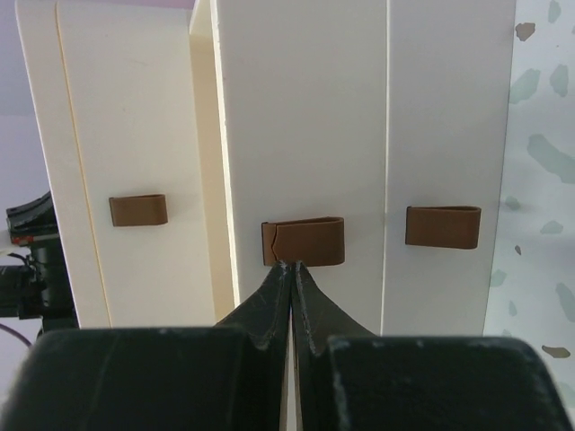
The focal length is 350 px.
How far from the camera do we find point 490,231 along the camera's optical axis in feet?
0.673

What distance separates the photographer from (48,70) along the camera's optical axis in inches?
8.31

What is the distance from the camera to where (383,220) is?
174 mm

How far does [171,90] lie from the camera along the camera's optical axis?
0.235 metres

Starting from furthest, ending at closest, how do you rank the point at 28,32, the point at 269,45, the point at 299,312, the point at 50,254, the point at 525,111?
the point at 50,254 > the point at 28,32 > the point at 525,111 > the point at 269,45 > the point at 299,312

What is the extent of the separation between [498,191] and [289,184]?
0.416 feet

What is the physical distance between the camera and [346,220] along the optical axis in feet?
0.546

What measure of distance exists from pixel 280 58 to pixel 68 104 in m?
0.154

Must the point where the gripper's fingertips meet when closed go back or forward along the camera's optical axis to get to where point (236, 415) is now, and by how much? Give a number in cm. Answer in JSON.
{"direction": "back", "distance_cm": 11.6}

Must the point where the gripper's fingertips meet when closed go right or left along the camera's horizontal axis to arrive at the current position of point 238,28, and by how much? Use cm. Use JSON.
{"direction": "left", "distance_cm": 2.0}

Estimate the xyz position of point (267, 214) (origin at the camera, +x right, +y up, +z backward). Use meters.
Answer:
(-0.012, 0.003, -0.154)

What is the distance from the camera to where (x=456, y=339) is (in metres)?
0.034

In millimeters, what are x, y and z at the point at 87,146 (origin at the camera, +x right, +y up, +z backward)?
(-133, 48, -226)

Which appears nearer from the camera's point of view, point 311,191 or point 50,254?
point 311,191

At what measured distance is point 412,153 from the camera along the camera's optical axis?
0.173 metres

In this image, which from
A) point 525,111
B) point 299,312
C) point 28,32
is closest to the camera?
point 299,312

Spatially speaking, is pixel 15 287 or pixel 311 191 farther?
pixel 15 287

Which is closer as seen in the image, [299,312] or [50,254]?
[299,312]

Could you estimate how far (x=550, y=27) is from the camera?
16.4 cm

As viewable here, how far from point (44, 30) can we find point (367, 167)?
207 millimetres

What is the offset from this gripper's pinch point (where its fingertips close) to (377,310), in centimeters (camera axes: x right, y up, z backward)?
(4.4, -2.8, -3.3)

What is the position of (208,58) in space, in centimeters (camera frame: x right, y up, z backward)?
(-5.8, 11.1, -23.9)

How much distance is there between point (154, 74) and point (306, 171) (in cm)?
14.3

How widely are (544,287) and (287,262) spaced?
141 mm

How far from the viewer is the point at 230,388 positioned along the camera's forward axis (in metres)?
0.032

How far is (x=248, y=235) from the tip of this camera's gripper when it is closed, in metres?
0.022

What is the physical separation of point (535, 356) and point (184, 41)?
0.845ft
